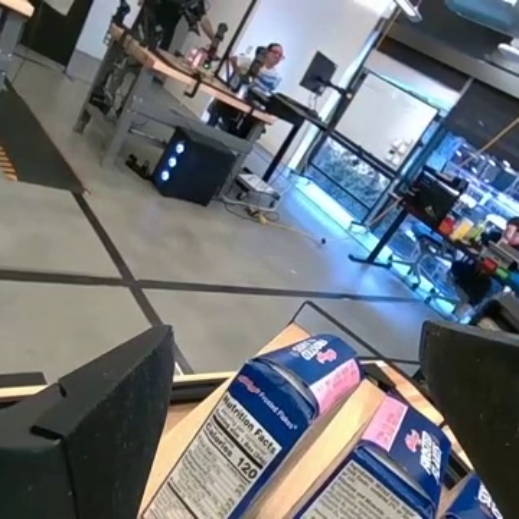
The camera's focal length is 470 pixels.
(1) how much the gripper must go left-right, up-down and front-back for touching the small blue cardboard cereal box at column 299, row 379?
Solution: 1.0 centimetres to the right, then 6.6 centimetres down, then 8.3 centimetres forward.
